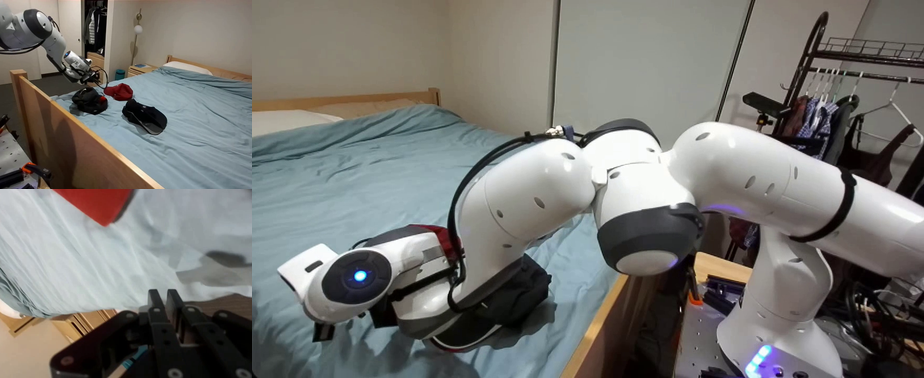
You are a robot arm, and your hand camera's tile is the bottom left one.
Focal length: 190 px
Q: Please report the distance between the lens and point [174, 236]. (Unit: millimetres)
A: That's 168 mm.
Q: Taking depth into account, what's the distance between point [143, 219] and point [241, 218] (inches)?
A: 3.3 in
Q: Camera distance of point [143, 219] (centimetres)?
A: 18.0 cm or so.
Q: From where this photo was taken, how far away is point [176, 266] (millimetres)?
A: Looks like 188 mm.
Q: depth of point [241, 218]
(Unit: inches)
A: 4.9 in, roughly.
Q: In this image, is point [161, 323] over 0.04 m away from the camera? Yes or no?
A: yes
